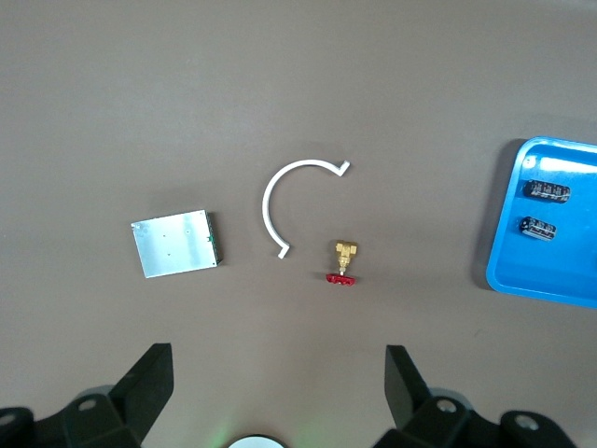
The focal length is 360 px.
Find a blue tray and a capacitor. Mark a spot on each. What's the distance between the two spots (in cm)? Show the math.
Blue tray: at (556, 270), depth ≈ 63.2 cm
Capacitor: at (532, 226), depth ≈ 59.0 cm
Gap across the image ≈ 10.4 cm
Depth gap = 63.2 - 59.0 = 4.2 cm
Total distance = √(gap across the image² + depth gap²) = √(10.4² + 4.2²) = 11.2 cm
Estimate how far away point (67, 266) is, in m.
0.660
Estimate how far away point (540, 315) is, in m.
0.649
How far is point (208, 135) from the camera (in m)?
0.615
